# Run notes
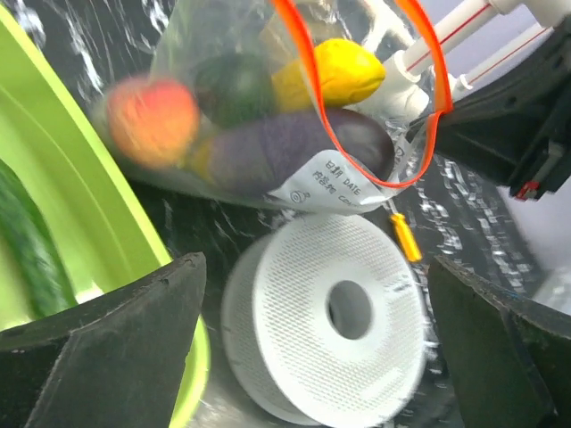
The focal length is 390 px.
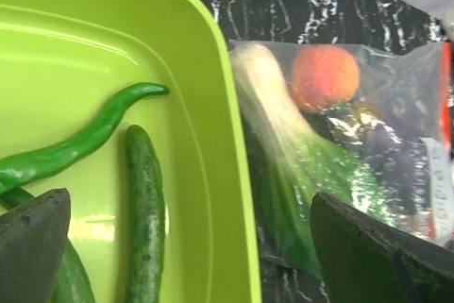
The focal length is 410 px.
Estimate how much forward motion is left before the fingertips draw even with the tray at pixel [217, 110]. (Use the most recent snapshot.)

approximately 0.148 m

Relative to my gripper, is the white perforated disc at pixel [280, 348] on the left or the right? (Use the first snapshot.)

left

